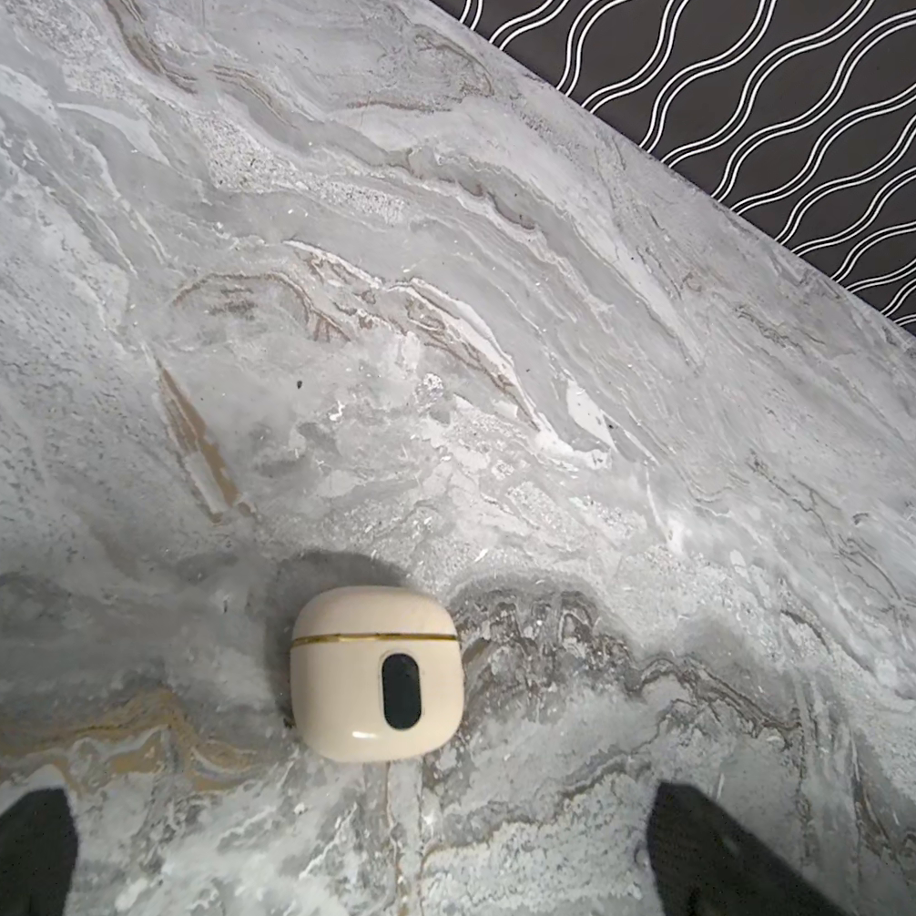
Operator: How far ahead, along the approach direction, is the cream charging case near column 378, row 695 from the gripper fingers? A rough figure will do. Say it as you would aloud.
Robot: six centimetres
